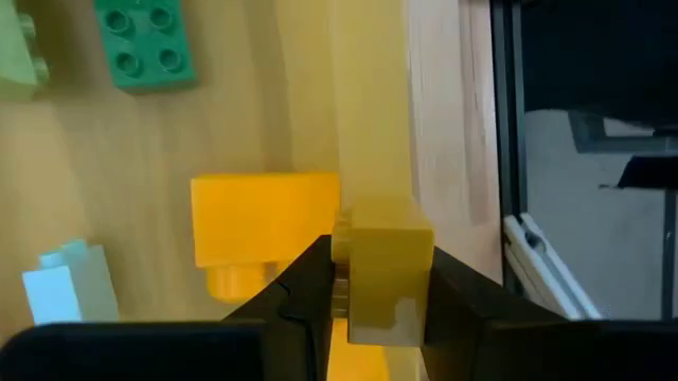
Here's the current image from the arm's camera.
The distance between the lens and the green brick at pixel (143, 43) is 137 mm.
Pixel (152, 268) is at a depth of 168 mm.
The distance between the lens and pixel (46, 71) is 131 mm.
A straight line from the small yellow brick at pixel (387, 269) to the green brick at pixel (143, 43) would be 132 mm long.
Seen from the camera, the small yellow brick at pixel (387, 269) lies at a depth of 81 mm.
Along the camera's viewing axis, pixel (280, 277) is 75 mm out.
The distance between the camera and pixel (254, 275) comes out to 151 mm.
